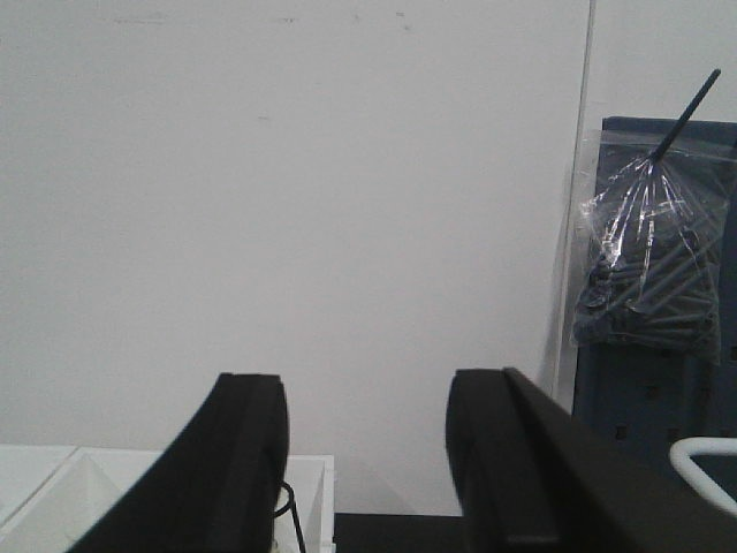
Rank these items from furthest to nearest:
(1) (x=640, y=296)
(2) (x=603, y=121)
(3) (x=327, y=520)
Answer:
(2) (x=603, y=121), (1) (x=640, y=296), (3) (x=327, y=520)

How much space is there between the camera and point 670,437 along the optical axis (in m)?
0.757

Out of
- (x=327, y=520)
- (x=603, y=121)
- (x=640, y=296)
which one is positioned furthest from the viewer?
(x=603, y=121)

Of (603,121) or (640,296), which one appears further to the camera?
(603,121)

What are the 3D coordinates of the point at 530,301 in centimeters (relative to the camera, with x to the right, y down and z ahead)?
(21.3, 5.3, 76.0)

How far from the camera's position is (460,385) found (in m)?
0.107

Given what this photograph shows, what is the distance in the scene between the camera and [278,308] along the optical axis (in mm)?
752

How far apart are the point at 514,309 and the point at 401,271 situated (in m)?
0.159

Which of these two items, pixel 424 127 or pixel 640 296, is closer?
pixel 640 296

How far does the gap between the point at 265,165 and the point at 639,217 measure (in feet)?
1.519

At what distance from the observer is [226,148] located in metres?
0.725

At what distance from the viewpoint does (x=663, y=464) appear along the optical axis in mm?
764

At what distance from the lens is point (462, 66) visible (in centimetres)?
72.0

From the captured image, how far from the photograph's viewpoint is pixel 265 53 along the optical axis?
0.712m

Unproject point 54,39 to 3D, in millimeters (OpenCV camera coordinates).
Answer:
(-387, -272, 704)

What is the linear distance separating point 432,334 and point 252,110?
37.2 centimetres

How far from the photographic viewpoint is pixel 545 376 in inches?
30.43

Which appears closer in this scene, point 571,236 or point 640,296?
point 640,296

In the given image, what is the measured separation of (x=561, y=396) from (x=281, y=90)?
542mm

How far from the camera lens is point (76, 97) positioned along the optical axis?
713 millimetres

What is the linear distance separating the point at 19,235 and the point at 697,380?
0.890 meters

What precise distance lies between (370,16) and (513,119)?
0.722 feet

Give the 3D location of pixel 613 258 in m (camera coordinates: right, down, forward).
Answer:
(0.286, -0.003, 0.677)
